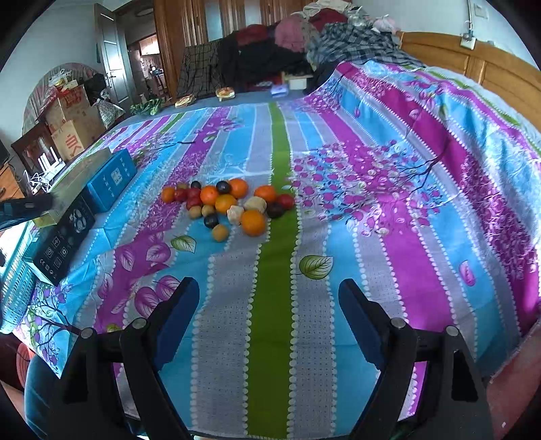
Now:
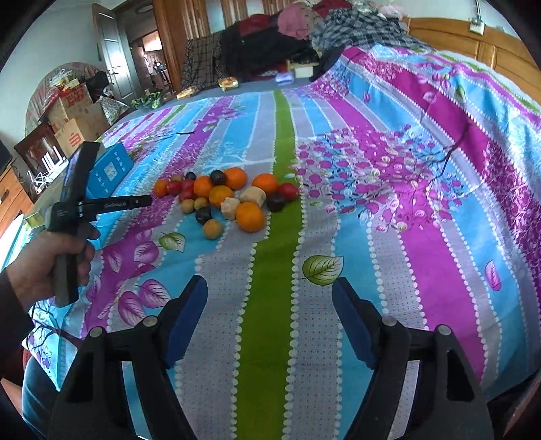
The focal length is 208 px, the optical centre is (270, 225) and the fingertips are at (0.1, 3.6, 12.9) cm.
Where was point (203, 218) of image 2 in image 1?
[212, 223]
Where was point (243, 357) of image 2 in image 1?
[253, 339]
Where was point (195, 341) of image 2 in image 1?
[208, 328]
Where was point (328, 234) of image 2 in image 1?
[320, 237]
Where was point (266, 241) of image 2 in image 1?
[267, 243]
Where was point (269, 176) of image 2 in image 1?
[268, 187]
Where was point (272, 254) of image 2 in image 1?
[273, 254]
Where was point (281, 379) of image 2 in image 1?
[286, 356]
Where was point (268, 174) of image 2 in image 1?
[267, 186]
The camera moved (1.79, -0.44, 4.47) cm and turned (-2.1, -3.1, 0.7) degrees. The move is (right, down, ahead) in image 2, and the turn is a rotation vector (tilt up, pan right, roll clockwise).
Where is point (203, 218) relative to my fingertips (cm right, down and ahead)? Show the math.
Match in image 1: (212, 223)
Lens distortion: small
Without the rotation = (212, 223) rotated by (2.1, 3.1, -0.7) degrees = (224, 216)
Shift in x = 224 - 203 = 21 px
Pixels from centre = 224 - 270 = -46 px
Depth = (focal length · move right - pixels from centre · move ahead) / shift = (208 · 1.79 - (-46) · 4.47) / 21 = (372.32 - (-205.62)) / 21 = 577.94 / 21 = 27.5 cm
Right of the camera ≈ -9.1 cm
Down from the camera ≈ -1.0 cm
Offset = (right, down, depth) - fingertips = (-9.1, -1.0, 27.5) - (0.1, 3.6, 12.9) = (-9.2, -4.6, 14.6) cm
Between the fingers? no
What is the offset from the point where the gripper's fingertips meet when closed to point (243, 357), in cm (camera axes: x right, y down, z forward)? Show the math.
Match in image 1: (253, 339)
Lens distortion: too large to triangulate
Depth by eye ≈ 15.9 cm
Right of the camera ≈ -2.4 cm
Down from the camera ≈ 11.9 cm
Offset = (right, down, depth) - fingertips = (-2.4, 11.9, 15.9) - (0.1, 3.6, 12.9) = (-2.5, 8.3, 3.0) cm
Between the fingers? no
